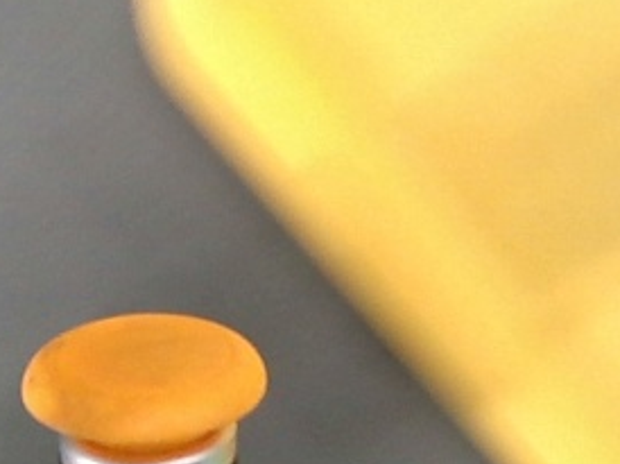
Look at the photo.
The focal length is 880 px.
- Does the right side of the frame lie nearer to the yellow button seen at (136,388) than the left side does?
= no
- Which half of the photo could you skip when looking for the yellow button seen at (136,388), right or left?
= right
